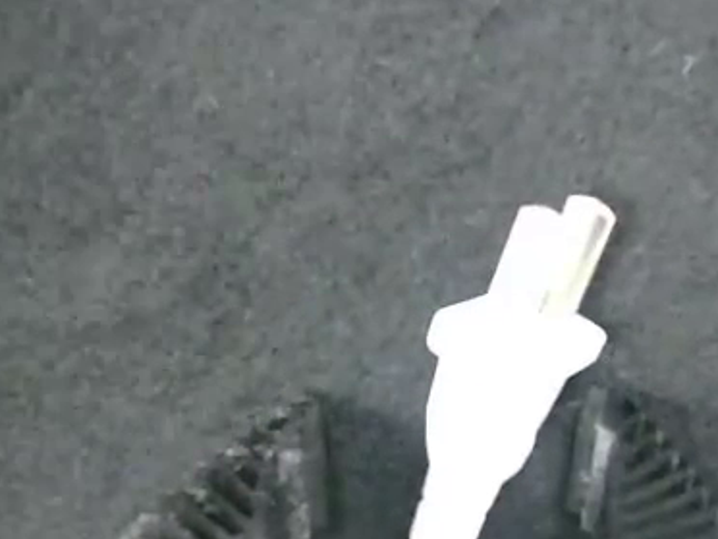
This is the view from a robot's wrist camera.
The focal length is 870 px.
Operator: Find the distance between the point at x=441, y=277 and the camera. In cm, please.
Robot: 11.5
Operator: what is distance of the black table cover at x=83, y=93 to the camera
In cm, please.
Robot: 11.1
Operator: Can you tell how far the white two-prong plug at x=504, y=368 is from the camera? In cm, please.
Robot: 10.4
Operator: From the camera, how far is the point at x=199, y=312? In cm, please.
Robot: 11.7
